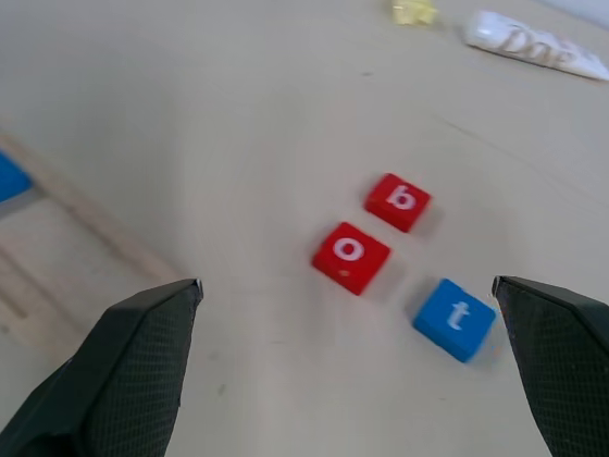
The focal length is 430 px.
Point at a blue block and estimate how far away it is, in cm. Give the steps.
Position in the image: (457, 321)
Endpoints: (427, 301), (483, 339)
Size in pixels = √((483 - 427)² + (339 - 301)²) = 68 px
Actual size ≈ 3.0 cm
Distance from the camera = focal length · actual size / size in pixels = 430 · 3.0 / 68 = 19.0 cm
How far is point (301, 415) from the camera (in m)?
0.170
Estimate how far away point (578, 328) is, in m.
0.072
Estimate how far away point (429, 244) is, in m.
0.238
